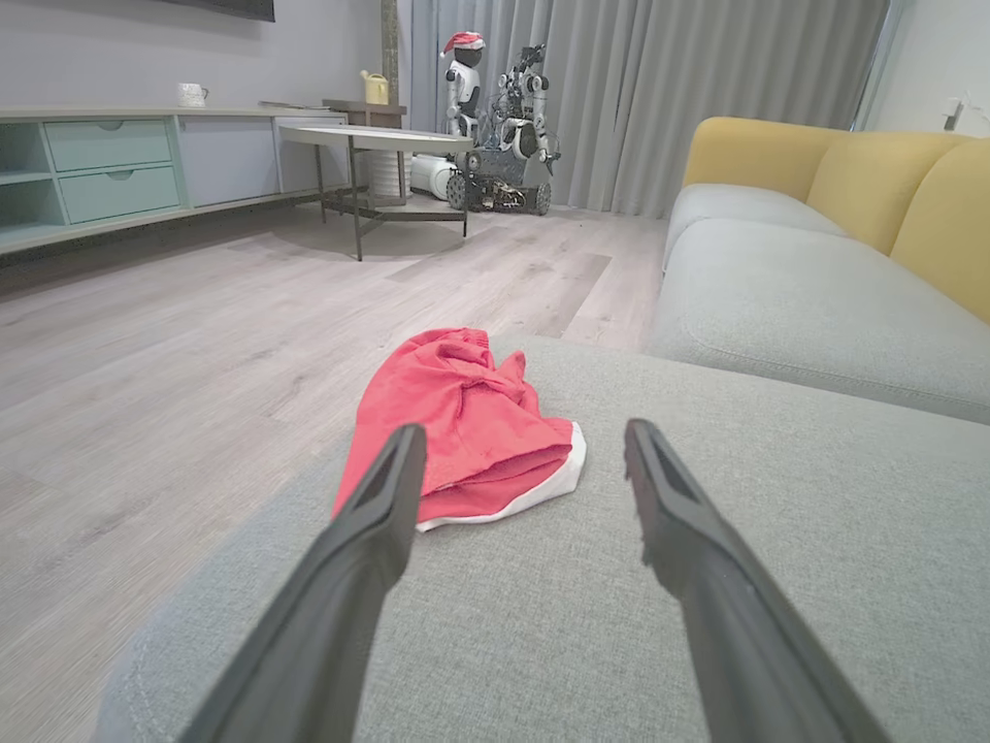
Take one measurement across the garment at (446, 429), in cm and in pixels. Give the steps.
Real size ≈ 16.4 cm
Endpoints: (358, 411), (584, 457)
Size in the image = √((584 - 358)² + (457 - 411)²) = 231 px
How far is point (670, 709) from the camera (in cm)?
21.6
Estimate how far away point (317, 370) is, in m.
1.205
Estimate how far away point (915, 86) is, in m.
2.224
